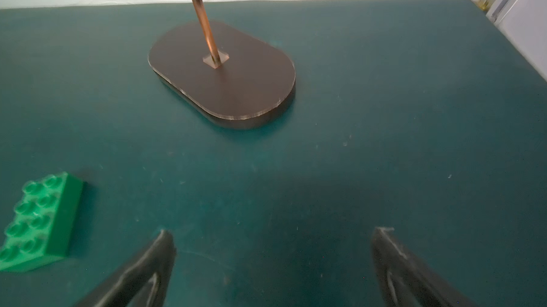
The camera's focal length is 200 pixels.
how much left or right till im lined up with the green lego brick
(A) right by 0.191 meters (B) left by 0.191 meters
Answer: (B) left by 0.191 meters
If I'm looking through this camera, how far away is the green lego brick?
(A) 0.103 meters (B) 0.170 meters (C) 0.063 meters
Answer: (B) 0.170 meters
